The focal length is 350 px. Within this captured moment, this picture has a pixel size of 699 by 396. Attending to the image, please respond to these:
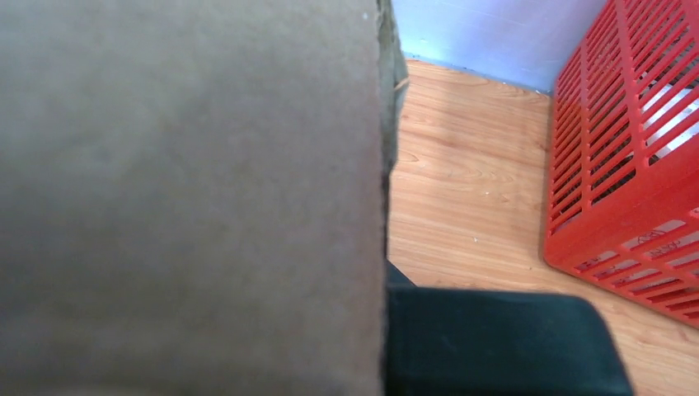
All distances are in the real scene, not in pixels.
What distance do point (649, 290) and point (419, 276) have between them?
0.169 m

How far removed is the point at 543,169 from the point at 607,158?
0.102m

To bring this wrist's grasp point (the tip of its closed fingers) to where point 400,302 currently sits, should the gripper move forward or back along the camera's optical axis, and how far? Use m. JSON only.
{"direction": "back", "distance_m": 0.115}

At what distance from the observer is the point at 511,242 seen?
0.296 metres

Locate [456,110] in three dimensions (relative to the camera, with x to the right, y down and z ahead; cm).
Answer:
(11.7, -9.1, 37.4)

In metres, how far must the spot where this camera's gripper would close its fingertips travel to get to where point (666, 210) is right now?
0.186

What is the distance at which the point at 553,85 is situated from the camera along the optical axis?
0.424 meters

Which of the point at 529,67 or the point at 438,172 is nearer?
the point at 438,172

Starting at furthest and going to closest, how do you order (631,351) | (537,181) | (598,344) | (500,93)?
(500,93), (537,181), (631,351), (598,344)

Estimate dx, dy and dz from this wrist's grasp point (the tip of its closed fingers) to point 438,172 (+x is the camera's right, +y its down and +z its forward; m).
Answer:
(0.091, -0.039, 0.174)

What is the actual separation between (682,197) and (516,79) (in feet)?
0.976

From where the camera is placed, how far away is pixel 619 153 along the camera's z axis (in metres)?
0.227

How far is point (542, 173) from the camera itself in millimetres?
347

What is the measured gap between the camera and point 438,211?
0.985ft

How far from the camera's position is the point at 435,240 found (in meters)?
0.285

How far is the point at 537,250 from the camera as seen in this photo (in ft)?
0.974

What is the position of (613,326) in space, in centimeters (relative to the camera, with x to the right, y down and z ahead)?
(20.8, 10.1, 27.2)

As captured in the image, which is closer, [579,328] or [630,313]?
[579,328]

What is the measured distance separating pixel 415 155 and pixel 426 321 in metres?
0.306

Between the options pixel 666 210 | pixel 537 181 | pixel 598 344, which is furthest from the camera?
pixel 537 181

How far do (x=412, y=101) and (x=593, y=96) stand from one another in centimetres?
15.8

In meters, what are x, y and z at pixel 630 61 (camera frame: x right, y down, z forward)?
(0.207, -0.098, 0.255)

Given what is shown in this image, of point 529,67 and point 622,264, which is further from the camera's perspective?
point 529,67

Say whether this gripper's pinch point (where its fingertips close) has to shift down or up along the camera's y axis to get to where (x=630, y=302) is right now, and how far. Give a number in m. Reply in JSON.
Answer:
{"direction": "down", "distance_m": 0.069}

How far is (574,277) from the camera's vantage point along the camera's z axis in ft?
0.949

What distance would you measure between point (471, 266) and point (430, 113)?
0.165m

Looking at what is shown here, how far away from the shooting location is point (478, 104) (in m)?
0.386
